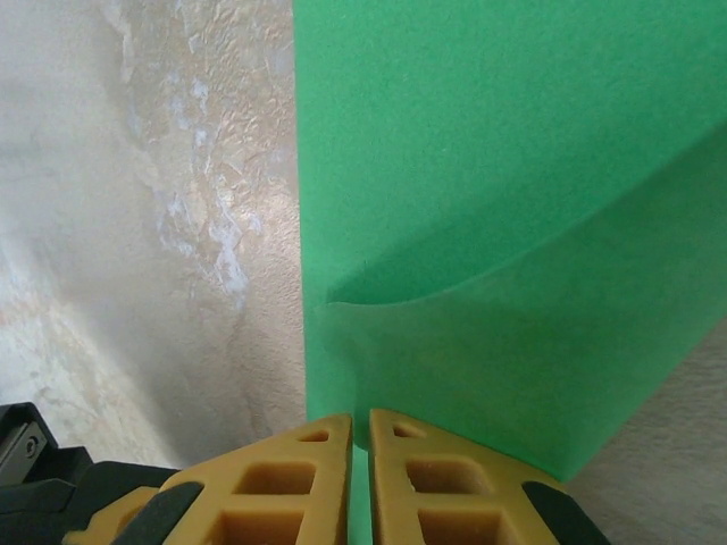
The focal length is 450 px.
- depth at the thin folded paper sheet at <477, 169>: 2.6 in
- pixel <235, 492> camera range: 2.5 in
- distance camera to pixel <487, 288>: 2.8 in
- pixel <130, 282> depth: 6.0 in
